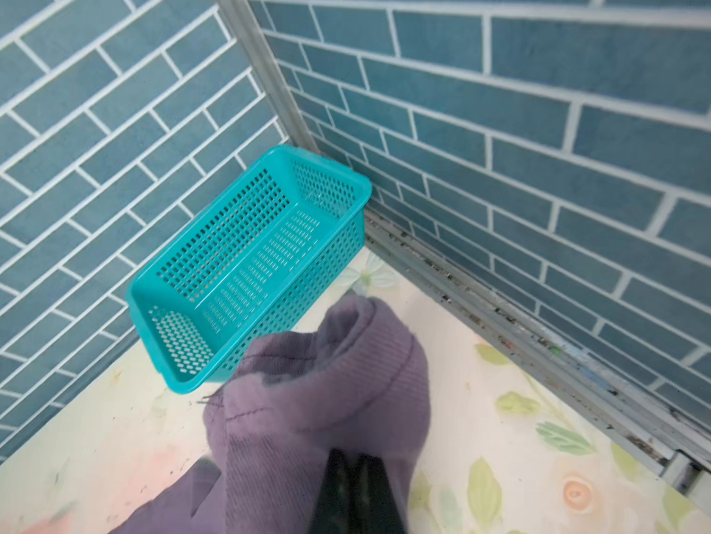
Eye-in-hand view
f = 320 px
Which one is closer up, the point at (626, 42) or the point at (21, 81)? The point at (626, 42), I think.
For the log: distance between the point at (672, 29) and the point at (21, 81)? Around 58.7 centimetres.
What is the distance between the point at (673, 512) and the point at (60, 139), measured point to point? Roughly 75.4 centimetres in a straight line.
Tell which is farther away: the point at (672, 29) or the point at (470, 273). The point at (470, 273).
